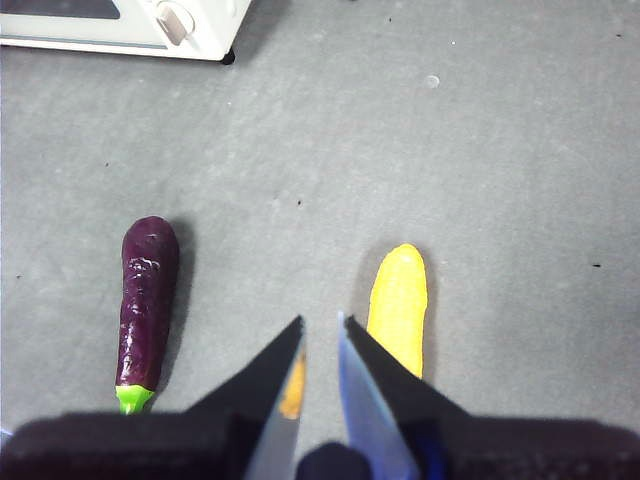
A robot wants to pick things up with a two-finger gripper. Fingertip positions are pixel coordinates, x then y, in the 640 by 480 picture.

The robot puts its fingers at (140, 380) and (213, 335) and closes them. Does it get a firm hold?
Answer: No

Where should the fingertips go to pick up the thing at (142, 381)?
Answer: [[118, 297], [191, 302]]

